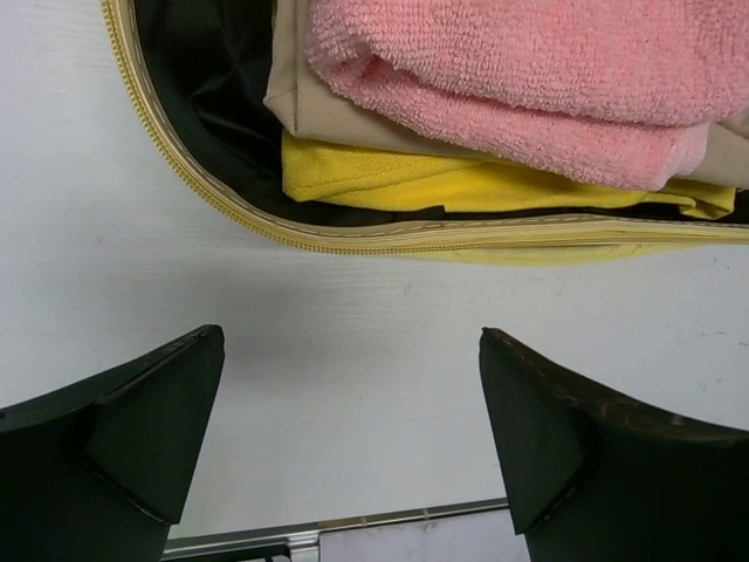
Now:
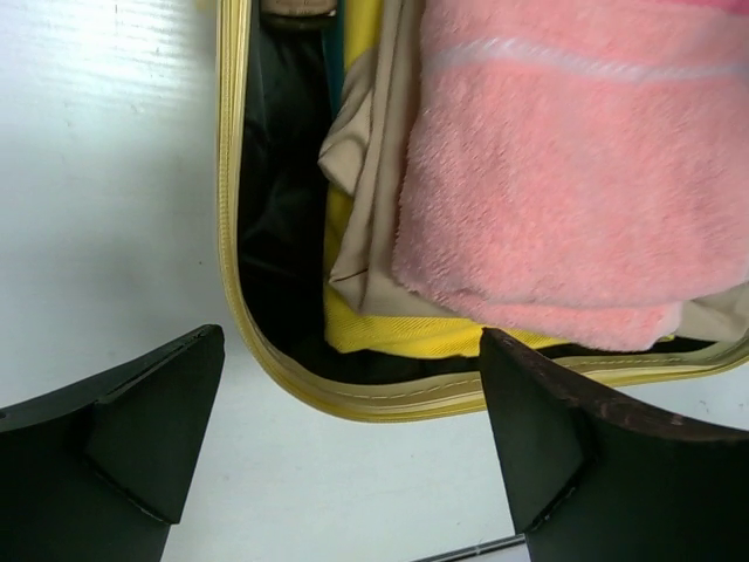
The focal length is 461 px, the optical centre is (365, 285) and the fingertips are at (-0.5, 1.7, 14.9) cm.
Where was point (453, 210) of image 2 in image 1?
out of view
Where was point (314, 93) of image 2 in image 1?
out of view
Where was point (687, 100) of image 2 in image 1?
out of view
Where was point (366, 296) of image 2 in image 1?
[299, 113]
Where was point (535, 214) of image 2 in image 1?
out of view
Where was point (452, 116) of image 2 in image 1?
out of view
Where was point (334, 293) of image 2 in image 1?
[283, 131]
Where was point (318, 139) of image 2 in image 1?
out of view
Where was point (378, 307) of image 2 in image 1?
[316, 128]
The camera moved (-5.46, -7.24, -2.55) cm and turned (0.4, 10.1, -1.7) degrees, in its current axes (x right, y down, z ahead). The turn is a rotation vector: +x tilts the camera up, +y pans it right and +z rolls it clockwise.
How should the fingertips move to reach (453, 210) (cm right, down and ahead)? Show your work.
Same point in image 1: out of view, so can't triangulate
Depth by eye ≈ 15.3 cm
Right of the camera = (x − centre x) × depth ÷ focal length = (453 − 365) × 15.3 ÷ 461 = 2.9 cm
Down from the camera = (y − centre y) × depth ÷ focal length = (210 − 285) × 15.3 ÷ 461 = -2.5 cm
From the fingertips = (right, down, depth) − fingertips = (2.9, -2.5, 15.3) − (-0.5, 1.7, 14.9) = (3.4, -4.2, 0.4) cm
Between the fingers? no
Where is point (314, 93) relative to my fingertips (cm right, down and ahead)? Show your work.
Same point in image 1: out of view, so can't triangulate
Depth by eye ≈ 23.8 cm
Right of the camera = (x − centre x) × depth ÷ focal length = (314 − 365) × 23.8 ÷ 461 = -2.6 cm
Down from the camera = (y − centre y) × depth ÷ focal length = (93 − 285) × 23.8 ÷ 461 = -9.9 cm
From the fingertips = (right, down, depth) − fingertips = (-2.6, -9.9, 23.8) − (-0.5, 1.7, 14.9) = (-2.1, -11.6, 8.9) cm
Between the fingers? no
